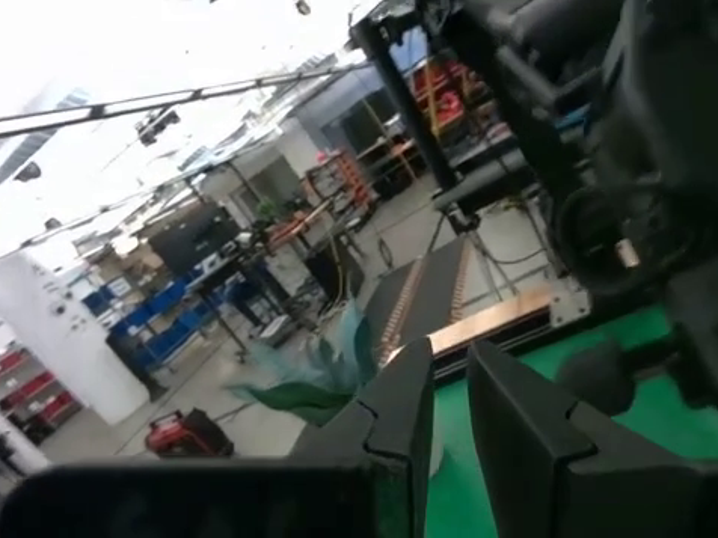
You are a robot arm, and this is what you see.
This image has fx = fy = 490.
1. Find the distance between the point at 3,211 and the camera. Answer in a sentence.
From where the picture was taken, the point at 3,211 is about 4.67 m away.
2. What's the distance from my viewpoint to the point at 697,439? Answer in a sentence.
Looking through the camera, the point at 697,439 is about 0.38 m away.
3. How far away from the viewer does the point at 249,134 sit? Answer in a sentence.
Seen from the camera, the point at 249,134 lies at a depth of 5.51 m.
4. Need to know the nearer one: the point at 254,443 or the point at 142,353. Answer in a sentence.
Comparing how far the point at 254,443 and the point at 142,353 are from the camera, the nearer is the point at 254,443.
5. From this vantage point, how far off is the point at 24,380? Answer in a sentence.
The estimated depth of the point at 24,380 from the camera is 4.88 m.
